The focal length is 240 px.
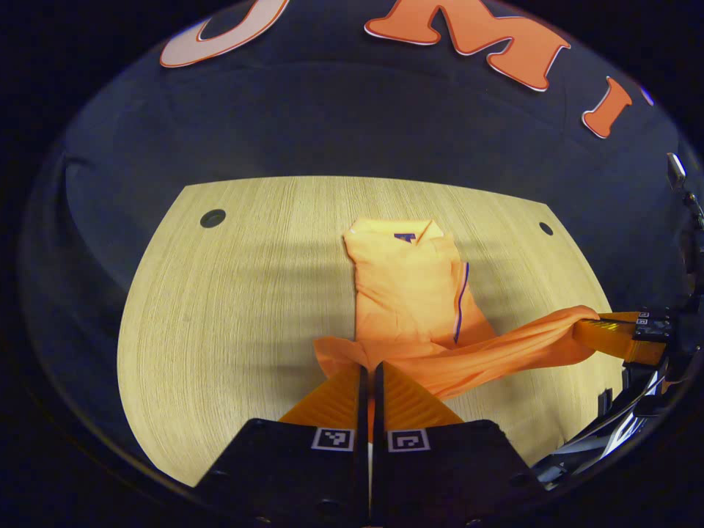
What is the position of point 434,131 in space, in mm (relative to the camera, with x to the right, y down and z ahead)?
(151, -291, 363)

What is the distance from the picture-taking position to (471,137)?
1.195 ft

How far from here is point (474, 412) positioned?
0.749 ft

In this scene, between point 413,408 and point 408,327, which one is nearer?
point 413,408

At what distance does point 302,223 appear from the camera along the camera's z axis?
0.449 metres

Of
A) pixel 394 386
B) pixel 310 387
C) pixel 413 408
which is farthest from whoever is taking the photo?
pixel 310 387

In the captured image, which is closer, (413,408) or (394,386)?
(413,408)

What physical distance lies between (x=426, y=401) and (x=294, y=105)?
1.589 feet

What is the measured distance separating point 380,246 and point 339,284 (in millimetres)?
105

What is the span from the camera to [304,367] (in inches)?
10.77

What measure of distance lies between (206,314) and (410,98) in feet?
1.687

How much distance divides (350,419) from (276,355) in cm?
23.2

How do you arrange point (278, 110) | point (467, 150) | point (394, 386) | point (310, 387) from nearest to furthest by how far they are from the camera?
1. point (394, 386)
2. point (310, 387)
3. point (278, 110)
4. point (467, 150)

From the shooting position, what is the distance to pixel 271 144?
0.398 metres

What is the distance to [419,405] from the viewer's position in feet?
0.293

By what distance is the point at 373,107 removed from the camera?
0.321 meters

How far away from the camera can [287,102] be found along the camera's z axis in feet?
1.027

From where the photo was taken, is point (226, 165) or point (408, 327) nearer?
point (408, 327)

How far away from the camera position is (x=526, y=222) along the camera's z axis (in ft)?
1.674

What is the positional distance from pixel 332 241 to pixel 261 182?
275 mm

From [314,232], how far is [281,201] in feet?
0.431

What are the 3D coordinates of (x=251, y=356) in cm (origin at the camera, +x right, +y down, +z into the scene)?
(-14.0, 14.1, 27.6)

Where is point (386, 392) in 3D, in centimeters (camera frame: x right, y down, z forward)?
(1.7, 7.6, 10.5)
